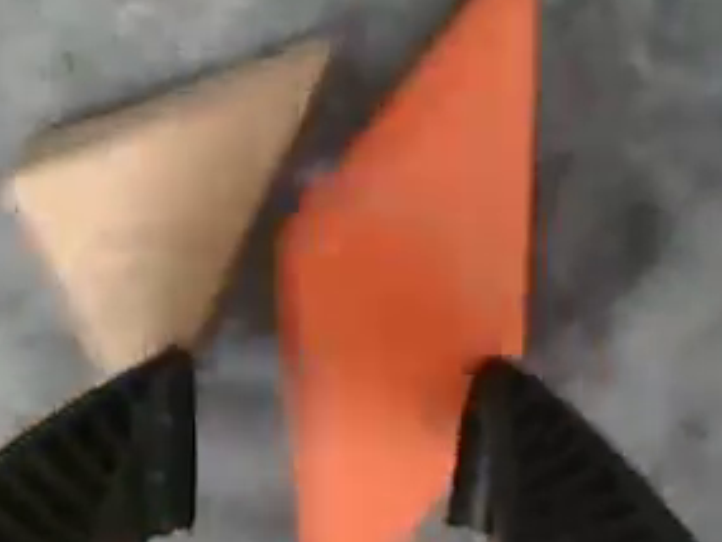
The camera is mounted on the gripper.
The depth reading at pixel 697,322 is 12.9 centimeters.
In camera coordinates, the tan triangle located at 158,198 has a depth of 11.4 centimeters.
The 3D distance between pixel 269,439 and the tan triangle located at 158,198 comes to 3.6 centimeters.
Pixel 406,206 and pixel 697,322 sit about 3.9 centimeters from each other.
